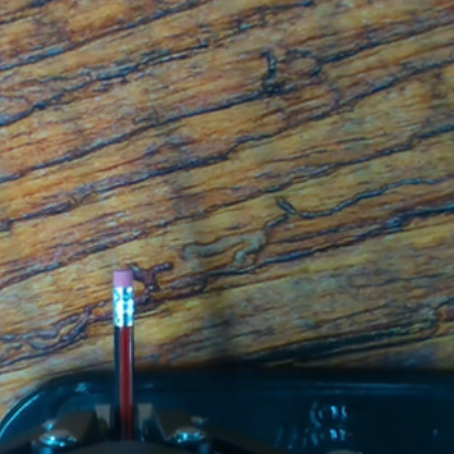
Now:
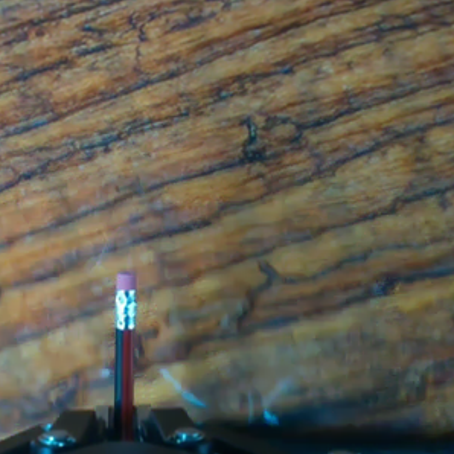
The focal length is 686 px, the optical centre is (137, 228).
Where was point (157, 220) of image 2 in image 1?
[174, 153]
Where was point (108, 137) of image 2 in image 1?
[126, 69]
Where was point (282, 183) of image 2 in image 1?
[301, 118]
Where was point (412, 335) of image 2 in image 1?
[425, 271]
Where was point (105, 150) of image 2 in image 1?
[122, 81]
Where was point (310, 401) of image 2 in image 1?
[324, 335]
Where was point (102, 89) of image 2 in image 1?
[120, 18]
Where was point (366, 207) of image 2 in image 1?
[383, 143]
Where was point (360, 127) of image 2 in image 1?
[379, 62]
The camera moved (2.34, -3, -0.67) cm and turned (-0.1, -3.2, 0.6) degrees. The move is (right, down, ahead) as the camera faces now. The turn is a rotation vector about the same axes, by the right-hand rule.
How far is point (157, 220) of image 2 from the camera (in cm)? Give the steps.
Match in image 1: (174, 153)
Lens distortion: small
With the camera's turn undone = (174, 153) rotated by (0.1, 3.2, -0.6) degrees = (212, 151)
Shift in y = 151 − 220 = -69 px
Pixels from centre = 151 − 228 = -77 px
Depth = (focal length × move down − pixels from centre × move ahead) ÷ shift = (686 × (-3) − (-77) × (-0.67)) ÷ (-69) = (-2058 − 51.59) ÷ (-69) = -2109.59 ÷ (-69) = 30.6 cm
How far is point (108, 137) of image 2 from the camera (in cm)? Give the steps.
Match in image 1: (126, 69)
Lens distortion: small
With the camera's turn undone = (126, 69) rotated by (0.1, 3.2, -0.6) degrees = (163, 68)
Shift in y = 68 − 137 = -69 px
Pixels from centre = 68 − 228 = -160 px
Depth = (focal length × move down − pixels from centre × move ahead) ÷ shift = (686 × (-3) − (-160) × (-0.67)) ÷ (-69) = (-2058 − 107.2) ÷ (-69) = -2165.2 ÷ (-69) = 31.4 cm
